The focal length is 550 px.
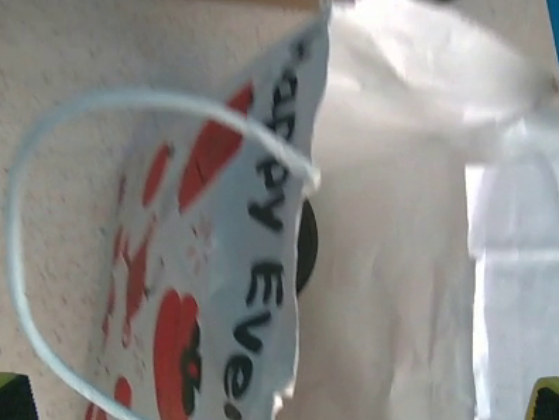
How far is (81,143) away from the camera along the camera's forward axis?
378 mm

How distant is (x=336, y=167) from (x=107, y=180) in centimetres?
16.9

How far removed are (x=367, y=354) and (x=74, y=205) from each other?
0.707 ft

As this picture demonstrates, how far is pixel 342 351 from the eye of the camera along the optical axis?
310 mm

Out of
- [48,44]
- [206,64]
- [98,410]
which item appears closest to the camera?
[98,410]

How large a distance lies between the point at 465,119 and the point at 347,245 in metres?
0.10

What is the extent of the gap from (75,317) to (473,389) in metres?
0.25

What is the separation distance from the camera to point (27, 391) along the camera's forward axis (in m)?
0.09

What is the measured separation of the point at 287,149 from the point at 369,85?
0.09 meters

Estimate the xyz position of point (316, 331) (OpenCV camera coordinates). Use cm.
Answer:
(2.2, 7.3, 33.2)

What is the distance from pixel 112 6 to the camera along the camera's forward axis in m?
0.40

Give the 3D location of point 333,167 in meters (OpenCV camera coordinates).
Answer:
(0.031, -0.024, 0.313)

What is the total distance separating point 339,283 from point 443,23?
0.543 ft

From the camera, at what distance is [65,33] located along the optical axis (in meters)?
0.38

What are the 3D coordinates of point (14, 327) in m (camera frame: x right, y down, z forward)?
(-0.165, 0.073, 0.339)

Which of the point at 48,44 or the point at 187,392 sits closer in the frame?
the point at 187,392

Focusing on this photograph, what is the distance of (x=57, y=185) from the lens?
36.5cm

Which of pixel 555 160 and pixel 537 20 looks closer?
pixel 555 160

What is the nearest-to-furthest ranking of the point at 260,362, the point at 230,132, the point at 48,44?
the point at 260,362 < the point at 230,132 < the point at 48,44

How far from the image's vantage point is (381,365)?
0.28m

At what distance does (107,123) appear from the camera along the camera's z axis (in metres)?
0.39

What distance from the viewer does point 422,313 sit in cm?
25.9
